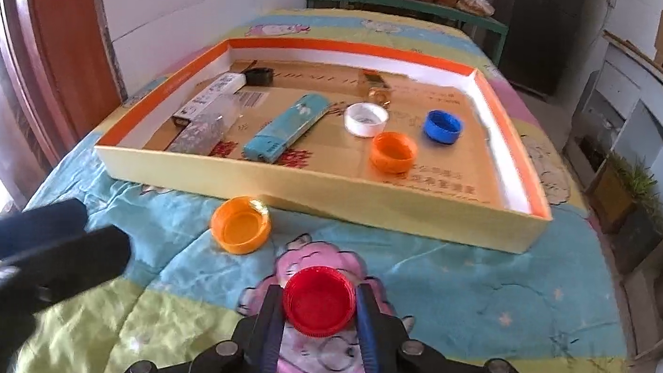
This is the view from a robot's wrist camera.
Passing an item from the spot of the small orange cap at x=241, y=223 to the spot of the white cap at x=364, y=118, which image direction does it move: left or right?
right
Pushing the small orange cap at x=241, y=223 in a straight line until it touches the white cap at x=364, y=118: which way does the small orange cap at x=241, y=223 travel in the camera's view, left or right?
right
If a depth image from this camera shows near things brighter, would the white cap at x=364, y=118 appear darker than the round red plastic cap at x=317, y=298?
yes
